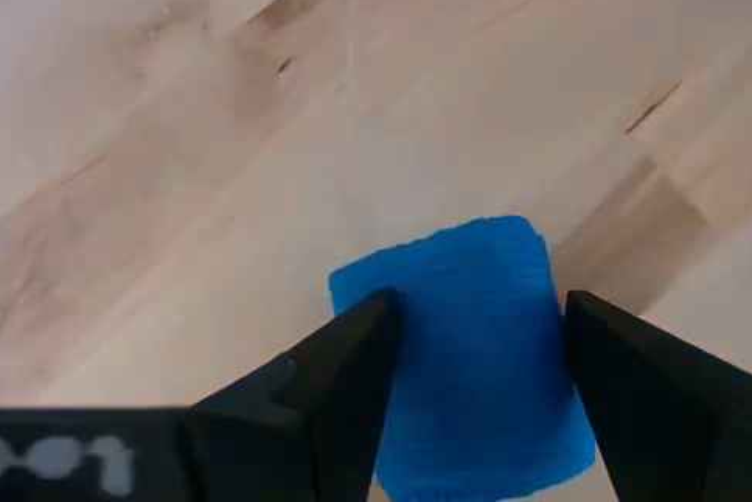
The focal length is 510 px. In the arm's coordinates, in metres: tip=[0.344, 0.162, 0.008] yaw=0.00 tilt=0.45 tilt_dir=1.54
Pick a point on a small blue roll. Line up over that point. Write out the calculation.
Small blue roll: pixel (465, 348)
Where the gripper would land: (483, 314)
Error right in the picture ~ -0.004 m
Error up in the picture ~ -0.006 m
Picture right, in the arm's axes = (cos(yaw), sin(yaw)) = (cos(0.00), sin(0.00)) = (1.000, 0.000)
Picture up, in the arm's axes = (-sin(yaw), cos(yaw)) = (0.000, 1.000)
Move = error right * picture right + error up * picture up = -0.004 * (1.000, 0.000) + (-0.006) * (0.000, 1.000) = (-0.004, -0.006) m
New position = tip + move = (0.344, 0.162) + (-0.004, -0.006) = (0.340, 0.156) m
Distance to move = sqrt((-0.004)**2 + (-0.006)**2) = 0.007 m
Lined up before the move (within 0.02 m)? 0.007 < 0.02, so yes
